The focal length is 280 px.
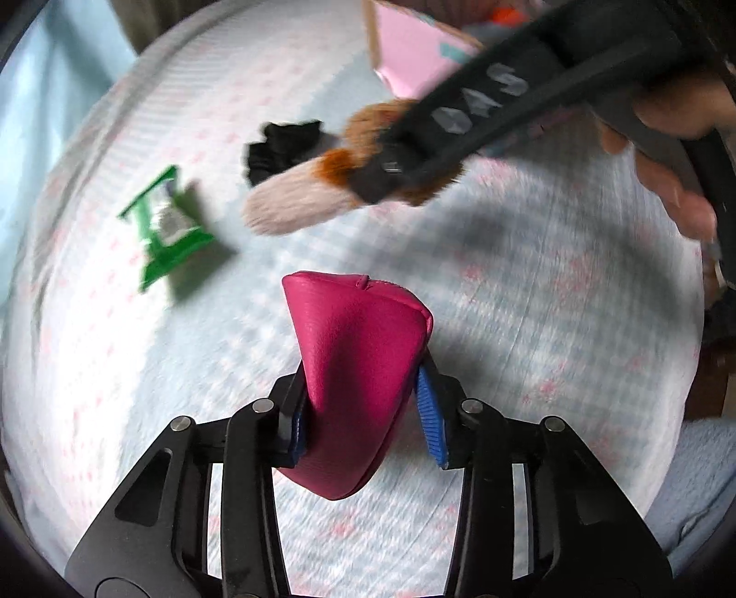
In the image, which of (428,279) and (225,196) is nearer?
(428,279)

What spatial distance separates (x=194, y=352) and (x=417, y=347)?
0.579 ft

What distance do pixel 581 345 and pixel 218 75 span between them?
51.9 cm

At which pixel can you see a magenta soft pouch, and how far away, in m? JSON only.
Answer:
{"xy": [357, 368], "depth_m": 0.089}

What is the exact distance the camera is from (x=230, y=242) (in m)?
0.206

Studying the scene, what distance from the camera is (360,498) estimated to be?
14.9cm

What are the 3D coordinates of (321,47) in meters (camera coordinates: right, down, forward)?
(-0.063, -0.316, 0.275)

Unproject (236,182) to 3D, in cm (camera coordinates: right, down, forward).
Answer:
(-11.7, -9.0, 22.1)

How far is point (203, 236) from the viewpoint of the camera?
194 mm

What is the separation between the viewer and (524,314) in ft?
0.574

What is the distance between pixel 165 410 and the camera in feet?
0.555

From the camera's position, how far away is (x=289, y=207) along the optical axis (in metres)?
0.157

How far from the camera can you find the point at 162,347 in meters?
0.184

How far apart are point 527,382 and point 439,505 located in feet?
0.344

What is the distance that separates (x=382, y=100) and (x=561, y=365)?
28.1 cm

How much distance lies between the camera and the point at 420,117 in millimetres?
79

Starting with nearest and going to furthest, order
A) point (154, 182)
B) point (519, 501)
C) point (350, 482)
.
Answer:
point (350, 482)
point (519, 501)
point (154, 182)

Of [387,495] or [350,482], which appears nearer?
[350,482]
